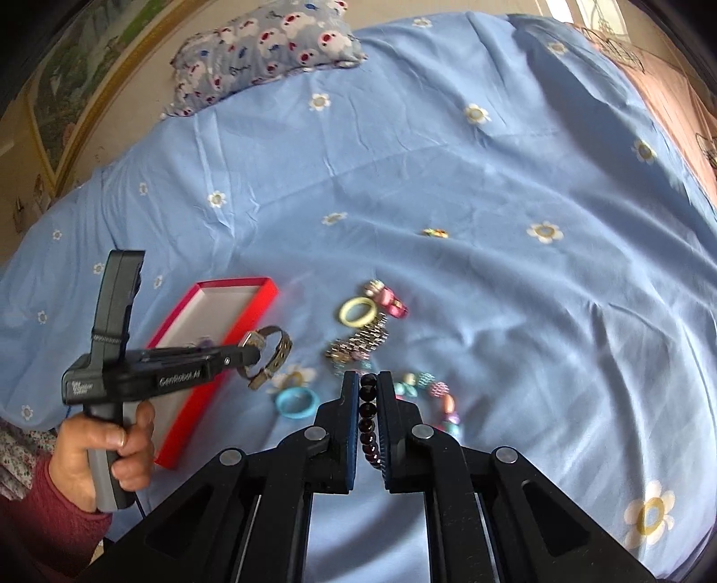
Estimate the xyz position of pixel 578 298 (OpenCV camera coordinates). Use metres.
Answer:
(0.183, -0.008, 0.184)

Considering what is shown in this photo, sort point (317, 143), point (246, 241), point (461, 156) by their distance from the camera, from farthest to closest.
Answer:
1. point (246, 241)
2. point (317, 143)
3. point (461, 156)

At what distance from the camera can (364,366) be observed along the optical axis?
0.778ft

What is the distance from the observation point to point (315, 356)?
26.9cm

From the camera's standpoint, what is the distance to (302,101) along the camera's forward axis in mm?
470

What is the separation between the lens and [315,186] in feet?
1.70

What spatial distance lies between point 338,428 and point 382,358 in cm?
15.4

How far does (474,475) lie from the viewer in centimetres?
6.2

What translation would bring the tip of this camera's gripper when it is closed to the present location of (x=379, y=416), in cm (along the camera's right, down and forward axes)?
(0.4, 0.2, -3.6)

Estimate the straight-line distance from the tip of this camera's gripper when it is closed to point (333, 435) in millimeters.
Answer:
50

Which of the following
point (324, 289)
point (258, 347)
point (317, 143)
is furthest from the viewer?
point (317, 143)

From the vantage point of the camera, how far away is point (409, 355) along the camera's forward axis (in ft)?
0.74

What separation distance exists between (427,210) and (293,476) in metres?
0.39

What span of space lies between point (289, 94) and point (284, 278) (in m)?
0.45

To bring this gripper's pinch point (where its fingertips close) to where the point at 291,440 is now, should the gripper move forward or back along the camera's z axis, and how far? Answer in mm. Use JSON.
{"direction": "back", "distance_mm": 54}

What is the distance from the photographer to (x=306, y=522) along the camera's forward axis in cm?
5.3

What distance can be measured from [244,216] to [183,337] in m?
0.32

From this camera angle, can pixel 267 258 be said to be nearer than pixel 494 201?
No

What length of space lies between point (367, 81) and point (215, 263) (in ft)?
1.73

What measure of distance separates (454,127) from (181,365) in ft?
1.74

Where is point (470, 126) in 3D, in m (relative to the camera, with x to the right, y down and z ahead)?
(0.190, -0.326, 0.391)

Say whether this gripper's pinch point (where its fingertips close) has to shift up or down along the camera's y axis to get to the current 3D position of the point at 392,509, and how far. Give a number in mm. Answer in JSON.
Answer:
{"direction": "down", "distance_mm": 89}

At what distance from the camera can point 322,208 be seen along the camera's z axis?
0.50 m

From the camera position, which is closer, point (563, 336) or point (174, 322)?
point (563, 336)

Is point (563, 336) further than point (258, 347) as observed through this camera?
No

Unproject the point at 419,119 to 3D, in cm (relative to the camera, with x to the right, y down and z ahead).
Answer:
(10.4, -35.6, 42.7)

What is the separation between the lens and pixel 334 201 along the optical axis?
0.49m
